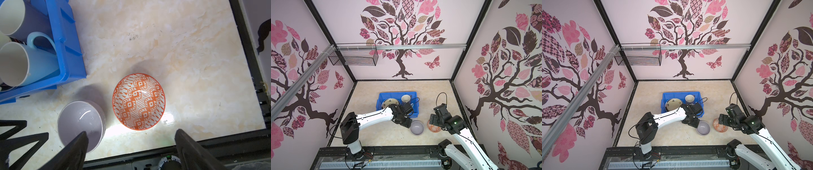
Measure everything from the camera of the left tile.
1. Say the depth of the orange-and-white diamond-patterned bowl at column 138, row 101. I need it in metres. Number only.
0.256
2. Which horizontal and vertical shift centers the end effector on the light-blue mug at column 42, row 64? I need it in metres.
0.192 to the left, 0.024 up
3. In this image, is the plain lavender ceramic bowl at column 79, row 117 less than 0.56m from the tips of the fingers? (yes/no)
Yes
